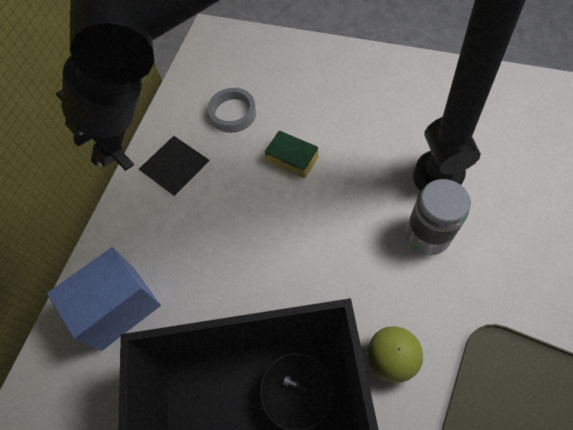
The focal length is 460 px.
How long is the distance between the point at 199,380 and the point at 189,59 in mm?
689

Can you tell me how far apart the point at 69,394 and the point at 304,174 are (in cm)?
53.8

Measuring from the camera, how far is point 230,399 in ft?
2.311

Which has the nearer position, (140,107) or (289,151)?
(289,151)

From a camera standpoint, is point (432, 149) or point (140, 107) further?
point (140, 107)

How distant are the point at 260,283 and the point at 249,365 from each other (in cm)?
13.5

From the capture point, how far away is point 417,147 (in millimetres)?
891

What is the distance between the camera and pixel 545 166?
85.4 cm

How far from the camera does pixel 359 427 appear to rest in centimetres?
64.8

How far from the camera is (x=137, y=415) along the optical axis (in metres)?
0.580

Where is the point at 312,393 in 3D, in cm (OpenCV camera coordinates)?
(3.9, 27.1, 69.7)

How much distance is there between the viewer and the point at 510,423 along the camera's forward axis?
0.666 meters

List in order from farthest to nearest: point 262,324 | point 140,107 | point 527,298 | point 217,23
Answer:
point 140,107, point 217,23, point 527,298, point 262,324

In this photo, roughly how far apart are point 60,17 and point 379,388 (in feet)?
3.057

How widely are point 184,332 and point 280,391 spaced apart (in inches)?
7.90

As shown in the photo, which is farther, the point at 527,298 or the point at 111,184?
the point at 111,184

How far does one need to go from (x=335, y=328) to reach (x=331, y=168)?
1.054 feet

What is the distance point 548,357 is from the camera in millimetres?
702

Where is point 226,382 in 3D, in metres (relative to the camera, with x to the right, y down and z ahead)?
(-0.094, 0.261, 0.716)

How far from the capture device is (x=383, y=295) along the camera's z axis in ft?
2.510

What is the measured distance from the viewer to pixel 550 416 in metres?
0.667

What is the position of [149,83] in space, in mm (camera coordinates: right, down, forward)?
(-395, -379, 1331)

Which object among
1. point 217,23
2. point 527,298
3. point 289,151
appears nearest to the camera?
point 527,298
